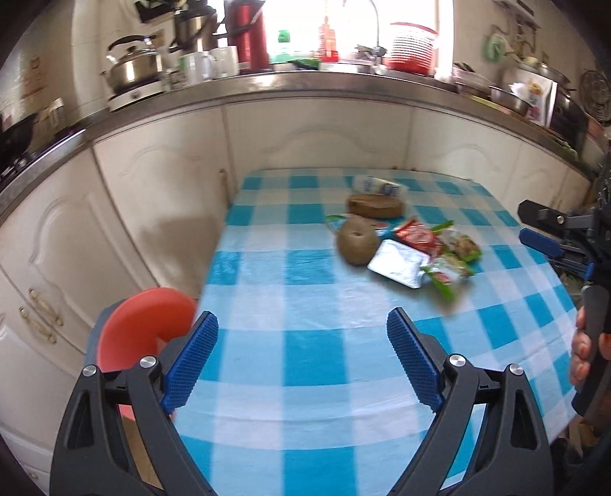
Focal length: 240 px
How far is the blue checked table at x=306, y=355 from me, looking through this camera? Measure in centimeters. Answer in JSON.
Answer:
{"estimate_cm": 19.6}
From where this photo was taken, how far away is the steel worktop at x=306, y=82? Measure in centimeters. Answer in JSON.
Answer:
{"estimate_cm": 35.7}
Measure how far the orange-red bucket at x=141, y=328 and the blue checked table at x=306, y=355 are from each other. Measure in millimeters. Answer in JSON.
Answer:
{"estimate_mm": 346}
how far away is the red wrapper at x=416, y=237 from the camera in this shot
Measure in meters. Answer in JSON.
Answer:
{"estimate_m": 0.291}
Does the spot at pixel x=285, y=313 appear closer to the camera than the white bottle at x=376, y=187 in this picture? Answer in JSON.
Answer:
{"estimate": true}
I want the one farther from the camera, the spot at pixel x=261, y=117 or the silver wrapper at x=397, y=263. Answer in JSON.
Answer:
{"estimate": "spot at pixel x=261, y=117"}
